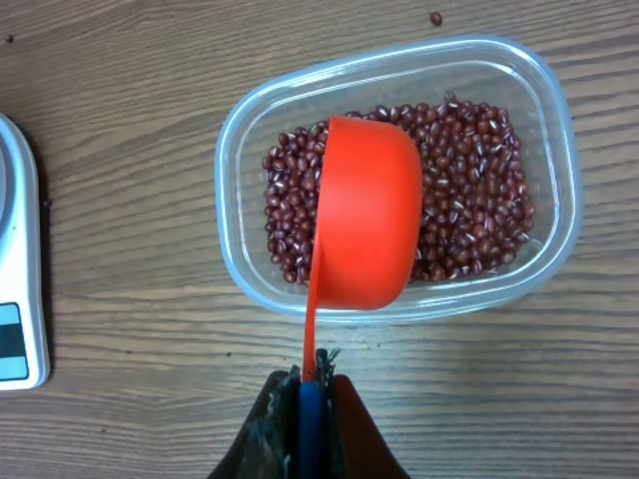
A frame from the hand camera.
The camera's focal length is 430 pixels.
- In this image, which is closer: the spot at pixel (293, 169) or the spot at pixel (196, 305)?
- Going with the spot at pixel (293, 169).
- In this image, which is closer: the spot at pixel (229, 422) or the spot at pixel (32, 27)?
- Going with the spot at pixel (229, 422).
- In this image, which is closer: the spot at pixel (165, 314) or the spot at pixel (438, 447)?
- Going with the spot at pixel (438, 447).
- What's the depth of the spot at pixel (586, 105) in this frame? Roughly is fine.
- 0.24m or so.
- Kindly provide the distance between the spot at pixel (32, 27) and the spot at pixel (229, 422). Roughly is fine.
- Roughly 0.35m.
